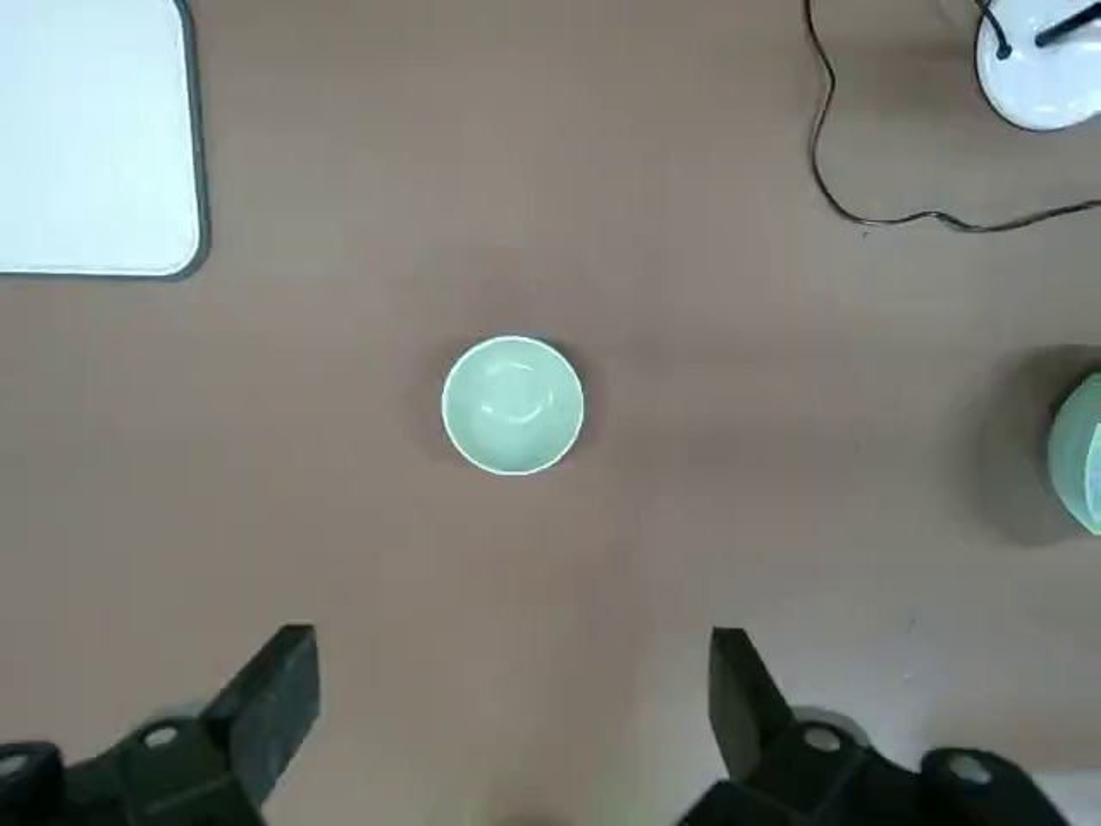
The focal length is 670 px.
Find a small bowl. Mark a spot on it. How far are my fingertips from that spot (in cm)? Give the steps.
Where the fingertips would meet: at (518, 639), depth ≈ 15.6 cm
Small bowl: at (515, 405), depth ≈ 60.1 cm
Forward = object depth - fingertip depth = 60.1 - 15.6 = 44.5 cm
Right of the fingertips ≈ -2.6 cm
Down from the fingertips ≈ -6.6 cm
Distance = √(forward² + right² + down²) = √(44.5² + (-2.6)² + (-6.6)²) = 45.1 cm
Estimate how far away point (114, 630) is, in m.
0.66
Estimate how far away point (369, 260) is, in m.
0.59
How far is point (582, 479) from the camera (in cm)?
63.8
